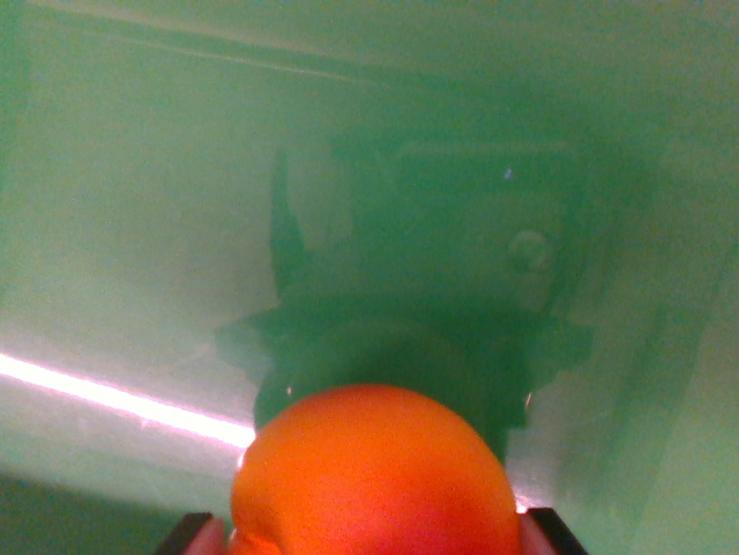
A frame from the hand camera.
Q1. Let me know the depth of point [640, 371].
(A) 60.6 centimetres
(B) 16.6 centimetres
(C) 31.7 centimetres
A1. B

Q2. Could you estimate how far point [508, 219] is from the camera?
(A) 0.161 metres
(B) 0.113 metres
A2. A

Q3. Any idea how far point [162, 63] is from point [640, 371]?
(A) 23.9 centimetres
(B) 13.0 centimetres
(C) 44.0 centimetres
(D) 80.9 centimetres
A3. B

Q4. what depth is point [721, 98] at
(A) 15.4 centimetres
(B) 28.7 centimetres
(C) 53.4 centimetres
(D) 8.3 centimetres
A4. A

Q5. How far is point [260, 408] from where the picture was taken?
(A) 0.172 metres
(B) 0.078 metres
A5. A

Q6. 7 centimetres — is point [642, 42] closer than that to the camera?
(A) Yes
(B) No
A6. B

